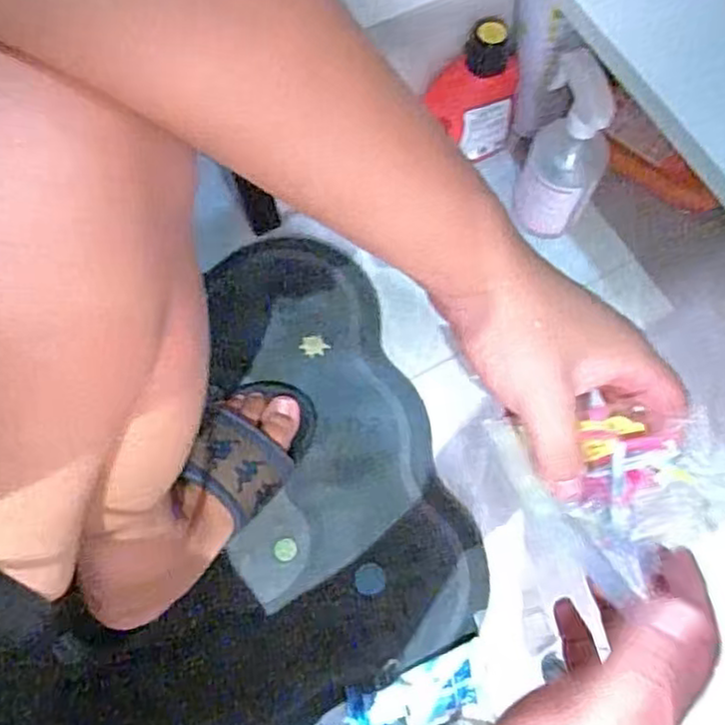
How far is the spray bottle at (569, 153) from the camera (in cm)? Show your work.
Endpoints: (595, 57), (532, 234)
Physical span ≈ 18.6 cm
Span in the image = √((595 - 532)² + (234 - 57)²) = 188 px
Focal length ≈ 670 px
Distance = focal length · physical span / span in the image = 670 · 18.6 / 188 = 66.3 cm
